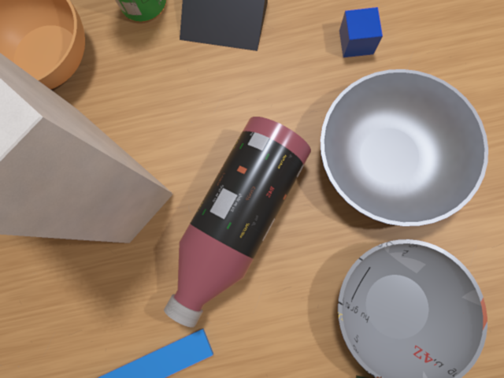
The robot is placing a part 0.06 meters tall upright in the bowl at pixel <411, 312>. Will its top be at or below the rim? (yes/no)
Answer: no
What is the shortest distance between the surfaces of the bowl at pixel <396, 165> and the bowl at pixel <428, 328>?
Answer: ~0.01 meters
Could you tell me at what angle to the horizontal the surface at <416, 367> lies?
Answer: ~49 deg
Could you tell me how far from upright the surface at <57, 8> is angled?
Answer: ~31 deg
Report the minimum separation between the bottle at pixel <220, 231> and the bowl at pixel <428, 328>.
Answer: ~0.07 meters
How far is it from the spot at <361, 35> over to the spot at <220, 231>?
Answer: ~0.23 meters
